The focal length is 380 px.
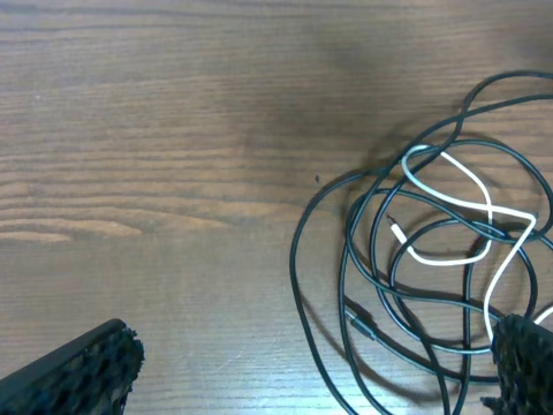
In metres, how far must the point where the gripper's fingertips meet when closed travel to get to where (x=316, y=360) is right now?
0.216

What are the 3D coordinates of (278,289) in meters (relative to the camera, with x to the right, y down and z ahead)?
(0.002, 0.067, 0.305)

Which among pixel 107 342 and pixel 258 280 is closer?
pixel 107 342

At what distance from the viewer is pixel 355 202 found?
1.012 feet

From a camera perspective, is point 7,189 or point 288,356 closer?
point 288,356

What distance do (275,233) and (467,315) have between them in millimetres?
167

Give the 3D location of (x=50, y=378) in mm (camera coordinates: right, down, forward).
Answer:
(-40, 31, 70)

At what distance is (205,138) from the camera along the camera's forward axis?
335 millimetres

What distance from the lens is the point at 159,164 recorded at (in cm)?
33.6

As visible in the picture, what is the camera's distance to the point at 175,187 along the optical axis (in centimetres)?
33.0

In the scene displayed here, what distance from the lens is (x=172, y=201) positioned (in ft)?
1.078

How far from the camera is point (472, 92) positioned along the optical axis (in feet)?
1.033

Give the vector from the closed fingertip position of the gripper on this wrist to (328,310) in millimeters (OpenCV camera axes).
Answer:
(34, 49, 203)

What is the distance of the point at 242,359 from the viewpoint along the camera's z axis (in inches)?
11.77

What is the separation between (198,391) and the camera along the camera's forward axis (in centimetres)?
29.9

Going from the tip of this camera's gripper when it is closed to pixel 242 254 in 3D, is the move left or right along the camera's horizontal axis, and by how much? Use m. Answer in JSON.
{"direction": "left", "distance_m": 0.036}

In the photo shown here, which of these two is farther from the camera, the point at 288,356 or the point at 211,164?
the point at 211,164

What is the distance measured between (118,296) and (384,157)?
250 mm

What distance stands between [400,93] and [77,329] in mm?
336

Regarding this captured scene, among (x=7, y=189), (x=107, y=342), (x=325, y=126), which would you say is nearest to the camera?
(x=107, y=342)

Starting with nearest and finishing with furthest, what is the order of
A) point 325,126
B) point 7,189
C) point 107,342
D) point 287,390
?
point 107,342, point 287,390, point 325,126, point 7,189

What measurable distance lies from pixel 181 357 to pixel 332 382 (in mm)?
121

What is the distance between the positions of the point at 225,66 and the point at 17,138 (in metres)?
0.196

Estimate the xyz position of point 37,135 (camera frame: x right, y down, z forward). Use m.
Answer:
(-0.212, -0.064, 0.354)

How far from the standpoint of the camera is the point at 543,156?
0.298 m

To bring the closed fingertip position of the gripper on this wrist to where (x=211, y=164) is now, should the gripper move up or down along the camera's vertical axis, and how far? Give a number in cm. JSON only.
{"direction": "up", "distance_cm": 7.1}

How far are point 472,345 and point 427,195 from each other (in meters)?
0.125
